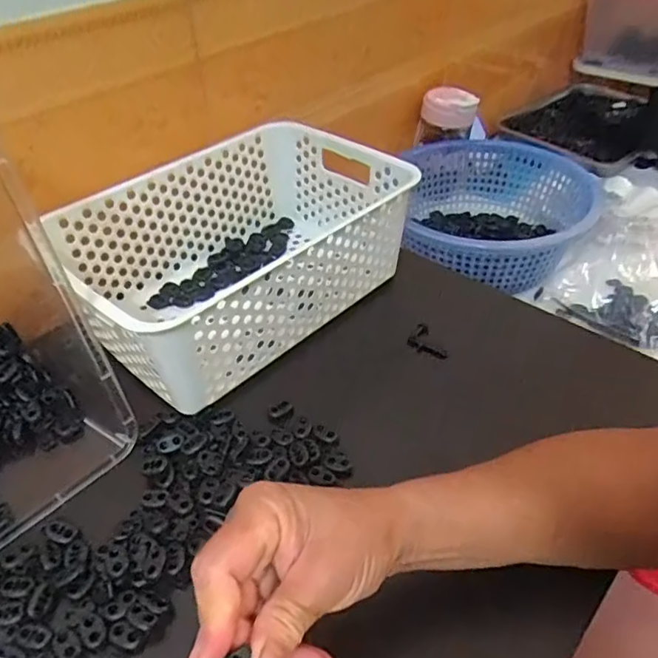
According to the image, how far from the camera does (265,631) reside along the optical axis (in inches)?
9.34

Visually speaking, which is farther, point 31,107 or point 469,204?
point 469,204

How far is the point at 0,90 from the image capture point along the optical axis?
16.89 inches

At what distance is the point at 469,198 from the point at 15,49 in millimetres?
618

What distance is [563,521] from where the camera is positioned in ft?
1.019

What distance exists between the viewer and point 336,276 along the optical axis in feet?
1.631

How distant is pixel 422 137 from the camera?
0.845 m

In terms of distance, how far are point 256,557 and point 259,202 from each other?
47.2 centimetres

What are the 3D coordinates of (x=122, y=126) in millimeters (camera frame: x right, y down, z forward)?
(-193, -190, 529)

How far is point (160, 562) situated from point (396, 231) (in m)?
0.352

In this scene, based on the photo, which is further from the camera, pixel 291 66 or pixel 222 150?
pixel 291 66

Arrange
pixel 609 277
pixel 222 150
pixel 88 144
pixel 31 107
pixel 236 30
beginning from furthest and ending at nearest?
pixel 236 30 → pixel 609 277 → pixel 222 150 → pixel 88 144 → pixel 31 107

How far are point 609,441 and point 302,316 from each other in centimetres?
25.6

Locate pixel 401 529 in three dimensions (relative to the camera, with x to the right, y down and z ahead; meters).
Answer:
(0.036, 0.100, 0.282)

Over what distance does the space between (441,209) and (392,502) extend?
0.650 metres

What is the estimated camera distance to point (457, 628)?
363 millimetres

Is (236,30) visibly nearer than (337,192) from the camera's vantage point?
No

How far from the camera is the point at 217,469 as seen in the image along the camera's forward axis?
40.4 centimetres

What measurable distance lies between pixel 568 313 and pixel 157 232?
47.0 cm

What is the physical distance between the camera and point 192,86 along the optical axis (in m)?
0.570

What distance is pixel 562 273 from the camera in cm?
68.0

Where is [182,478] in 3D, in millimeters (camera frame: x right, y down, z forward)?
(-105, 108, 408)

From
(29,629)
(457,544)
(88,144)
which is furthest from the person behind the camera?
(88,144)
